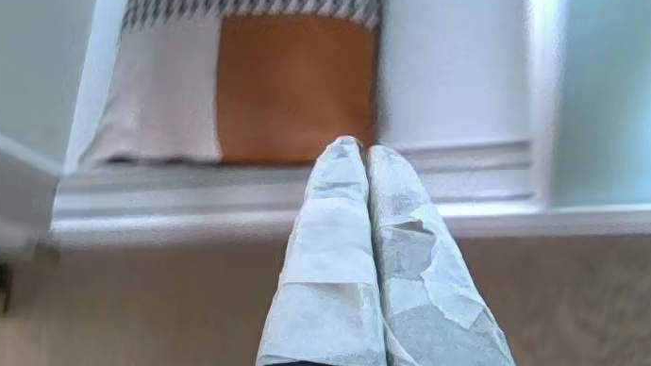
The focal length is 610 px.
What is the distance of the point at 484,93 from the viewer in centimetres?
79.6

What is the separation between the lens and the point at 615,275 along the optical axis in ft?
2.464

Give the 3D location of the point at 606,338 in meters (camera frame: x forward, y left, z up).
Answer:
(0.733, -0.336, -0.186)

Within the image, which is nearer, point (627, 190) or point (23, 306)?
point (627, 190)

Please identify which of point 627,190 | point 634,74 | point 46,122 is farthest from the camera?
point 46,122

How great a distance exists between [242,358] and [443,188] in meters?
0.371

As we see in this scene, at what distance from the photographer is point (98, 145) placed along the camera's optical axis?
2.765ft

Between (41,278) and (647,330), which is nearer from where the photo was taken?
(647,330)

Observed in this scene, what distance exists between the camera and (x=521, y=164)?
0.766m

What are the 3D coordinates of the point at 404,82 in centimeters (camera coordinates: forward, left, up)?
(83.3, -10.6, 13.6)

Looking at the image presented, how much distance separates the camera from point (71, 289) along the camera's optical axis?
38.86 inches

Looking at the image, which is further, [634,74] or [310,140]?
[310,140]

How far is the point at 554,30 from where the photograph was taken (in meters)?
0.384

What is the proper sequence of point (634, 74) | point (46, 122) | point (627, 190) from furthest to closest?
point (46, 122)
point (627, 190)
point (634, 74)

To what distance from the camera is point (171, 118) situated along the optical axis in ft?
2.623

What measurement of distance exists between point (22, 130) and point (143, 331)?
35.4 centimetres

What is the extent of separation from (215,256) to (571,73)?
62.8cm

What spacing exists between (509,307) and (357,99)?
325 millimetres

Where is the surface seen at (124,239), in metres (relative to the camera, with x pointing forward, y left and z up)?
(0.962, 0.322, -0.090)

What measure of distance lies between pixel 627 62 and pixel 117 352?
0.807 metres

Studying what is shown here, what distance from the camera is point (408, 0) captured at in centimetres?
86.1

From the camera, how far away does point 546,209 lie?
0.736m

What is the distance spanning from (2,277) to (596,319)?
0.934 metres
